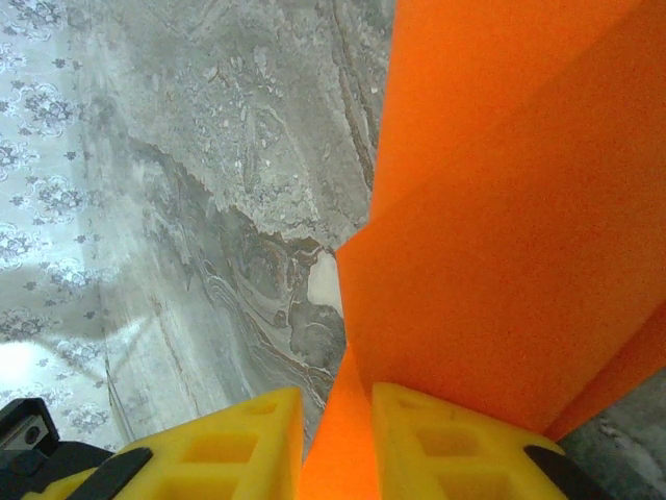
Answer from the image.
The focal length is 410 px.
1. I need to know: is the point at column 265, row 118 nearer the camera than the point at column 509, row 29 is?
no
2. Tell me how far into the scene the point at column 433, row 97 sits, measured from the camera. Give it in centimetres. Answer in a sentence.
The camera is 7.0 centimetres from the point at column 433, row 97.
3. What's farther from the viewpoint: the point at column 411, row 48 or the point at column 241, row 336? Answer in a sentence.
The point at column 241, row 336 lies farther out.
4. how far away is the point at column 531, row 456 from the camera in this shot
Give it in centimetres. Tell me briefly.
6.0 centimetres.
